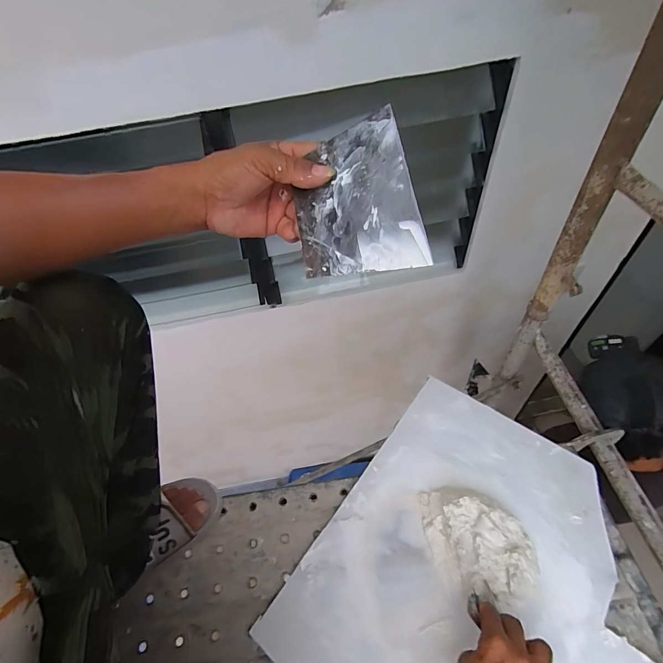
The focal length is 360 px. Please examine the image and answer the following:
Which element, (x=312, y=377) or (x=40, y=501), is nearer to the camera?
(x=40, y=501)

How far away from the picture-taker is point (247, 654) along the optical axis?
1.589ft

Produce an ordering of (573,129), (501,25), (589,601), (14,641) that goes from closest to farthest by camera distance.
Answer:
1. (14,641)
2. (589,601)
3. (501,25)
4. (573,129)

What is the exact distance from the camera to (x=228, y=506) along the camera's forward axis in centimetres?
60.1

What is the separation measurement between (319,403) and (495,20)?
145.7 cm

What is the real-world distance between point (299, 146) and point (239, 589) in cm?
58.9

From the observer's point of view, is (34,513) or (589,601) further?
(589,601)

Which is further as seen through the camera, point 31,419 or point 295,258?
point 295,258

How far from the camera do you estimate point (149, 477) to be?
0.510 meters

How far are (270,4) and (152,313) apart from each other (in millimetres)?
812

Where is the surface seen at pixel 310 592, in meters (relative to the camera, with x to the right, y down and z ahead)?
(-0.029, 0.363, 0.508)

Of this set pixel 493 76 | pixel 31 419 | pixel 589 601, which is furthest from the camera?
pixel 493 76

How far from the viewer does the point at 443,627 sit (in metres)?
0.471

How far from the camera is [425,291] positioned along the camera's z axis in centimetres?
120.9

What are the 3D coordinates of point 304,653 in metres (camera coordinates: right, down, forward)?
(-0.036, 0.419, 0.475)

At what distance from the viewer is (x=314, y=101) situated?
71.1 centimetres

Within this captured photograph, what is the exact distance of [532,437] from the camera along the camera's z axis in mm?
612

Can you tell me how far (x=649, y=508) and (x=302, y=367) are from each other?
1.103 metres

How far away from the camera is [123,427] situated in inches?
16.59

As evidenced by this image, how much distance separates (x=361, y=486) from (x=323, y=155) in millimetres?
488

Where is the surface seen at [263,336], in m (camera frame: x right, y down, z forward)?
(-0.236, 0.016, 1.271)

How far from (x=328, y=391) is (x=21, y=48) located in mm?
1421

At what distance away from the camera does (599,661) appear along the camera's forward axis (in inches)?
17.46
